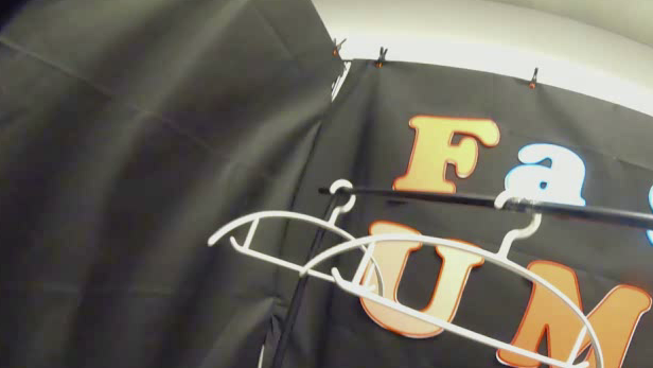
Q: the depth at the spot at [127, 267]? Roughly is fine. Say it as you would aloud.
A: Sixty-one centimetres.
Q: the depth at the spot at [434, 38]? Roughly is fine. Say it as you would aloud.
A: One hundred eighty-three centimetres.
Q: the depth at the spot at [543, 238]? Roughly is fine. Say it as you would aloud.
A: Eighty centimetres.
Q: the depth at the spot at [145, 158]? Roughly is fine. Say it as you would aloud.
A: Sixty-four centimetres.
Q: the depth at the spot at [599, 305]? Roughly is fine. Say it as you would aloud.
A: Sixty-one centimetres.
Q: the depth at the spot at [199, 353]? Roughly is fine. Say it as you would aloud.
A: Seventy-seven centimetres.
